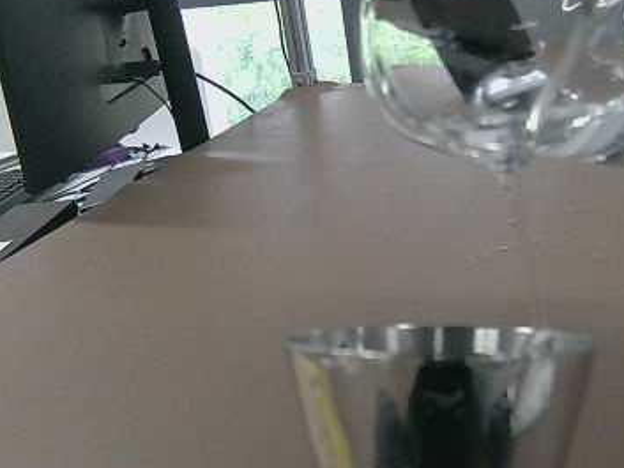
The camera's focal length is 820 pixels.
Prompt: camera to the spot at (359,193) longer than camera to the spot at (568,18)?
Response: yes

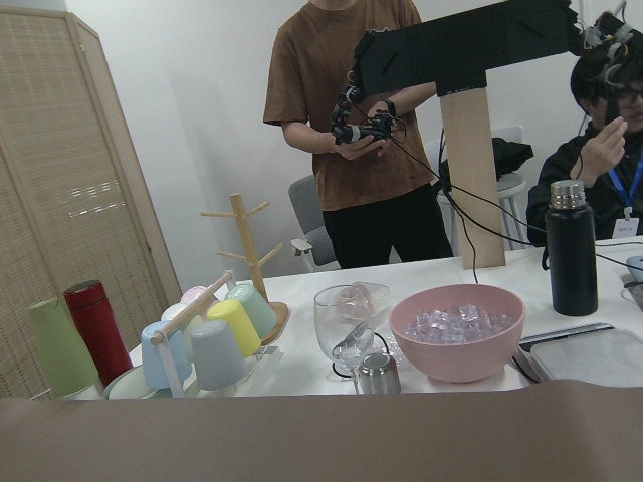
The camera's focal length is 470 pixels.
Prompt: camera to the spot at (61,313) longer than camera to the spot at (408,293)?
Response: no

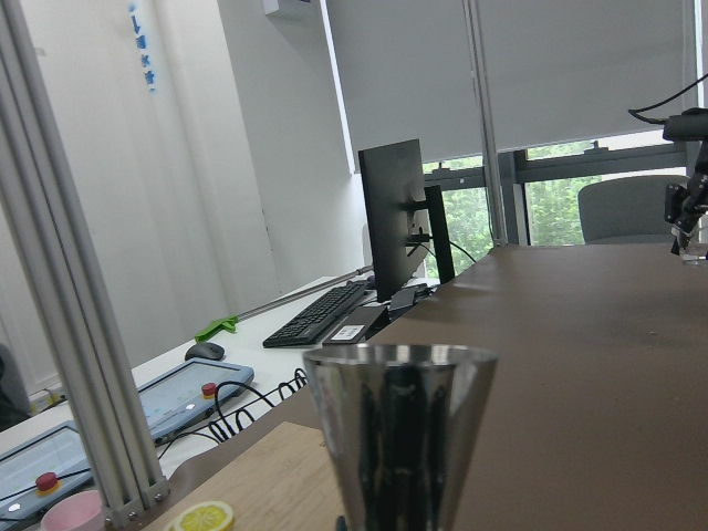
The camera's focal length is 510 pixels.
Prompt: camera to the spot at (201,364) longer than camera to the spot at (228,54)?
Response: no

